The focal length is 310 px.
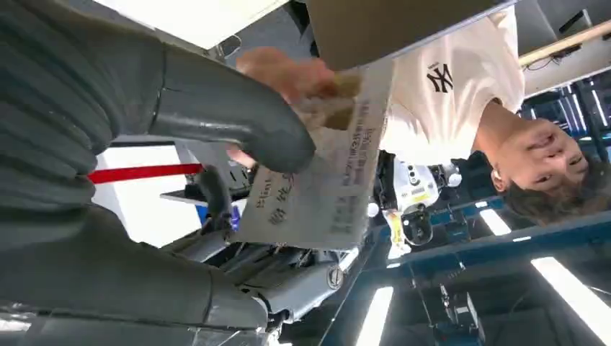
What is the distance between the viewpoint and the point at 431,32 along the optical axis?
0.16 meters

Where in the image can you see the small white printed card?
(318, 180)
